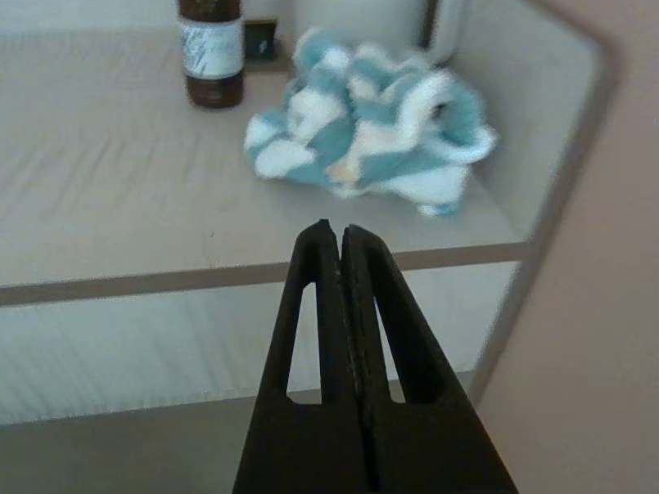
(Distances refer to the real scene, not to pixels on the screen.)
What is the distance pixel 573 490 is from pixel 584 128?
292 mm

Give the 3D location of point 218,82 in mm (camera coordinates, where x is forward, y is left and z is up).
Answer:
(556, 118, 173)

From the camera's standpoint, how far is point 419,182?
0.409m

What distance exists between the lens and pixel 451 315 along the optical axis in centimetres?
47.3

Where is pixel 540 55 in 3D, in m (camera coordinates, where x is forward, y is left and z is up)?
(0.394, -0.152, 0.139)

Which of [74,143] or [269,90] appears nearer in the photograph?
[74,143]

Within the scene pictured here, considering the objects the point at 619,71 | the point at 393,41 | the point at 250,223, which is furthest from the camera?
the point at 393,41

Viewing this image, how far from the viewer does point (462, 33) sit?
499 millimetres

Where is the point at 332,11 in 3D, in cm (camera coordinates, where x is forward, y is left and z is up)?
(51.4, -0.2, 22.5)

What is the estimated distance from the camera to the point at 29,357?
0.404m

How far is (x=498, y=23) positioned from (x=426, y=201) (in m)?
0.161

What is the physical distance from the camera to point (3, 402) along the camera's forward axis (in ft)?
1.427

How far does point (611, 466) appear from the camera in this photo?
0.393 metres

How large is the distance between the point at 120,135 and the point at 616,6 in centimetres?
43.6

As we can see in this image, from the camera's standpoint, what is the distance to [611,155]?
0.363 meters

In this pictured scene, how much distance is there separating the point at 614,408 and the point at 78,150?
1.674 feet

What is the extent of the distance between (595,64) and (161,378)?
0.408 metres

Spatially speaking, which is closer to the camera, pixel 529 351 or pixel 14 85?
pixel 529 351

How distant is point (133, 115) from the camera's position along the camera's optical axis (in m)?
0.559

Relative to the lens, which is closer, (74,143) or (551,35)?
(551,35)

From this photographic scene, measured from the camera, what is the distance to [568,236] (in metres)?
0.415

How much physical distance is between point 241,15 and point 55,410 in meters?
0.417

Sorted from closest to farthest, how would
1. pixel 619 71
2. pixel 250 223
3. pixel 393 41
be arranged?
pixel 619 71 → pixel 250 223 → pixel 393 41
